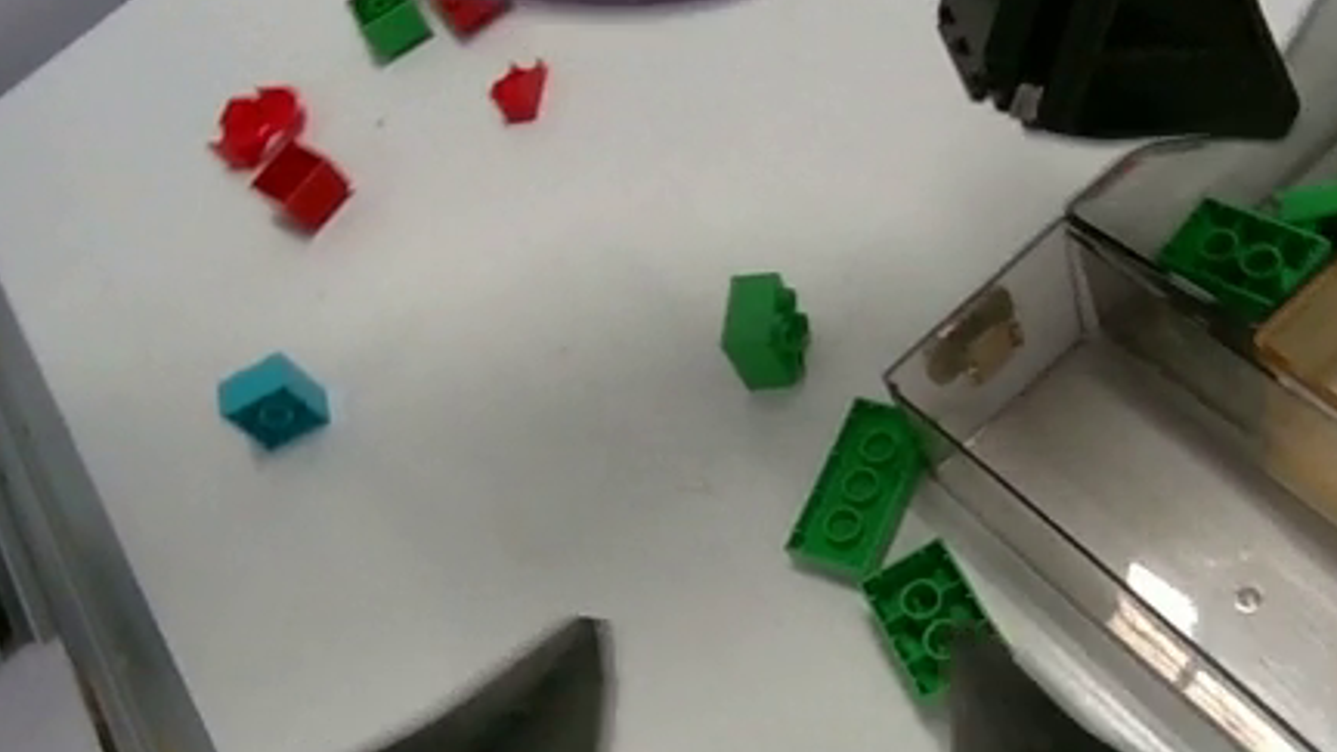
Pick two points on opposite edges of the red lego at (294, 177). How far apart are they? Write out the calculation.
Physical span ≈ 3.8 cm
Opposite edges: (272, 157), (332, 211)
Span in pixels = √((332 − 272)² + (211 − 157)²) = 81 px
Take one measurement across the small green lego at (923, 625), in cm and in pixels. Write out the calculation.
Physical span ≈ 3.2 cm
Opposite edges: (889, 645), (973, 598)
Span in pixels = √((973 − 889)² + (645 − 598)²) = 96 px
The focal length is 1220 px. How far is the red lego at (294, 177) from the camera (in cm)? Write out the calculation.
Distance from the camera = focal length × physical span / span in pixels = 1220 × 3.8 / 81 = 57.2 cm
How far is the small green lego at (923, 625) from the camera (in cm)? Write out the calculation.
Distance from the camera = focal length × physical span / span in pixels = 1220 × 3.2 / 96 = 40.7 cm
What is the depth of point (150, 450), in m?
0.550
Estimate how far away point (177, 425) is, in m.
0.552
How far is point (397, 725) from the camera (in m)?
0.449
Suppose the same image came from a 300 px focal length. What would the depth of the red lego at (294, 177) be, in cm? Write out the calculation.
Distance from the camera = focal length × physical span / span in pixels = 300 × 3.8 / 81 = 14.1 cm
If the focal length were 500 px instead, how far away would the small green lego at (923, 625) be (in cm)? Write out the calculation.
Distance from the camera = focal length × physical span / span in pixels = 500 × 3.2 / 96 = 16.7 cm
